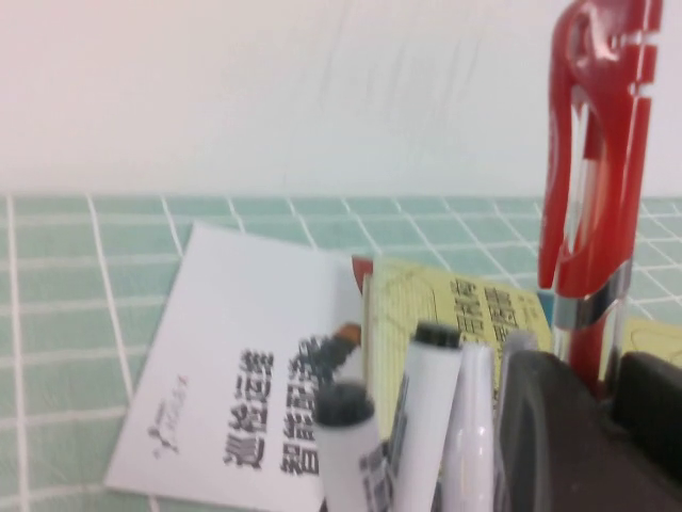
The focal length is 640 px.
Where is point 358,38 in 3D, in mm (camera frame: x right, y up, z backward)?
(16, 150, -432)

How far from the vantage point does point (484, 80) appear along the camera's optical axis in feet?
1.608

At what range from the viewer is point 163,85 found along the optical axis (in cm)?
40.5

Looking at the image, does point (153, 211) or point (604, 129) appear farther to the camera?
point (153, 211)

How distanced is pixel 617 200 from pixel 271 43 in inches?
13.75

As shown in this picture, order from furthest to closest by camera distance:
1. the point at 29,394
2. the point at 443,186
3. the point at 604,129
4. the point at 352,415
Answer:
1. the point at 443,186
2. the point at 29,394
3. the point at 352,415
4. the point at 604,129

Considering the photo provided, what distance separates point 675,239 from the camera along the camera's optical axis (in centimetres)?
59.1

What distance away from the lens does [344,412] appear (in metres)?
0.149

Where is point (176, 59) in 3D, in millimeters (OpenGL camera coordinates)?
(-96, 126, -397)

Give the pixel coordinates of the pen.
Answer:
(589, 181)

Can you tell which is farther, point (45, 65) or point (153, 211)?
point (153, 211)

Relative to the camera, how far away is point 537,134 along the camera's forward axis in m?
0.545

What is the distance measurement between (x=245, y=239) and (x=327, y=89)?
119mm

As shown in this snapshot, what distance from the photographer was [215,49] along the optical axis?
40.2cm

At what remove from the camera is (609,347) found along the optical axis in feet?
0.352

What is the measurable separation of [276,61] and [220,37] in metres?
0.040

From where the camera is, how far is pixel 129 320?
34.4 centimetres

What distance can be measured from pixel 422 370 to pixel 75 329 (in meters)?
0.218
